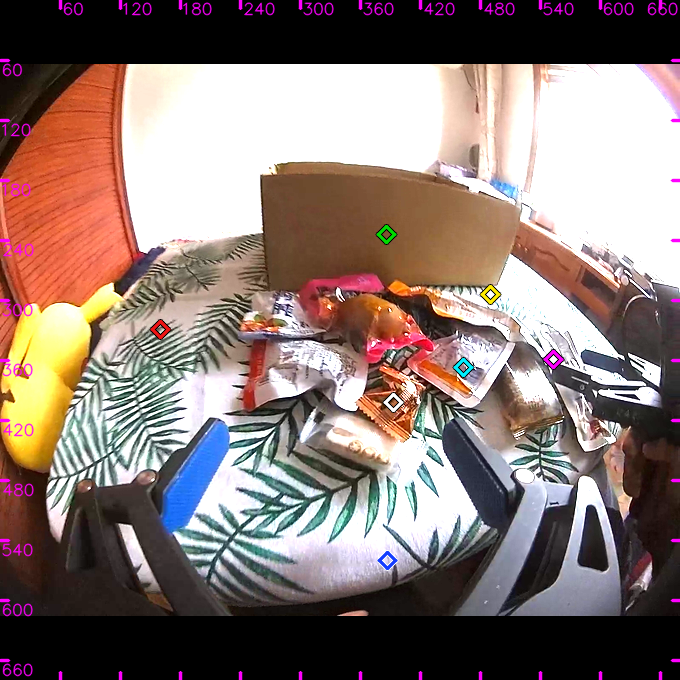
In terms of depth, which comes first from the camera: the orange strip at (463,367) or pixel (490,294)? the orange strip at (463,367)
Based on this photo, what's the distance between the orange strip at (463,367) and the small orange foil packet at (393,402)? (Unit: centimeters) 7.0 cm
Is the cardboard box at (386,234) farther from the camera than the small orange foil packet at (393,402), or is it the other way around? the cardboard box
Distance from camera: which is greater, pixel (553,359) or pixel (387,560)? pixel (553,359)
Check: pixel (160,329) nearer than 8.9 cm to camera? no
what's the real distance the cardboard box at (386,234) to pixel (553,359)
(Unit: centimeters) 20.9 cm
